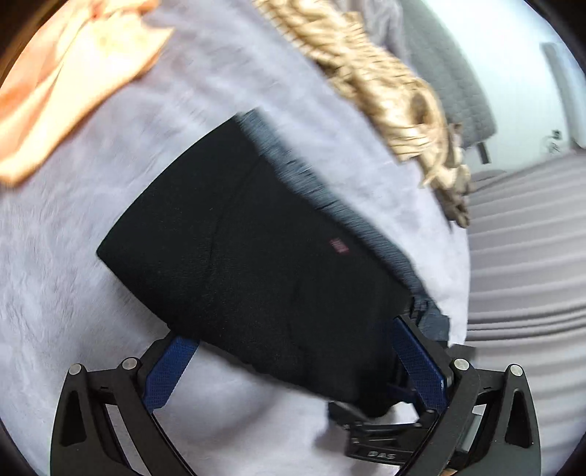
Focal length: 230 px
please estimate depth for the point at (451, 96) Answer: 1.128 metres
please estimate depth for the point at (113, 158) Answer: 0.116 metres
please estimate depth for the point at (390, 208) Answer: 0.346 metres
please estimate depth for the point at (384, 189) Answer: 0.347 metres
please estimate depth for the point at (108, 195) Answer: 0.114 metres
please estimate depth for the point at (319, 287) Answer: 0.198 metres
